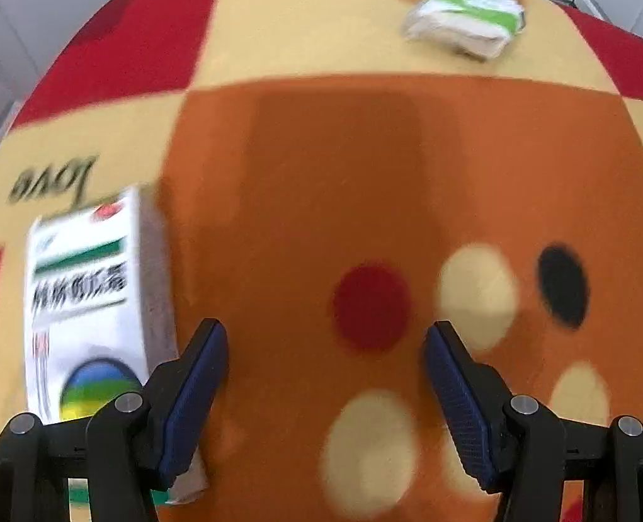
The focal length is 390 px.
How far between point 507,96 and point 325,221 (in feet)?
0.38

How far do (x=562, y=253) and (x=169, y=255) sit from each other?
0.511 ft

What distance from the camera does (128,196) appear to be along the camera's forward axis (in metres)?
0.12

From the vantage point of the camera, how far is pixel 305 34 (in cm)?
18.7

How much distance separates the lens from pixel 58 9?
46.8 cm

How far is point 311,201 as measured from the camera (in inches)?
5.80

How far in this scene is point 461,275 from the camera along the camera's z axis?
0.441 ft

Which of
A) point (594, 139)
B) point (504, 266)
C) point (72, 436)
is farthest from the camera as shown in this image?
point (594, 139)

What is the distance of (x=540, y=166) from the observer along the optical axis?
0.15 meters

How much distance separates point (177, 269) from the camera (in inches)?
5.44

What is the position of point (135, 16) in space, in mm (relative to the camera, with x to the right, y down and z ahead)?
(-130, -166, 206)

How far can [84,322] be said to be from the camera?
0.10 metres

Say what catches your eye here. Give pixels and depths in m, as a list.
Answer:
- smaller green-and-white packet (466, 15): 0.164 m
- blanket-covered table (393, 175): 0.151 m

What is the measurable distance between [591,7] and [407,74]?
4.550ft

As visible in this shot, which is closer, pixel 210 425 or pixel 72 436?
pixel 72 436

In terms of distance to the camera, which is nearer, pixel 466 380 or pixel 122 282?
pixel 466 380

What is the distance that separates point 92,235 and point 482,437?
0.13 m

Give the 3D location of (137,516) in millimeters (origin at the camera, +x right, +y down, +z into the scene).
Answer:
(-31, 43, 49)
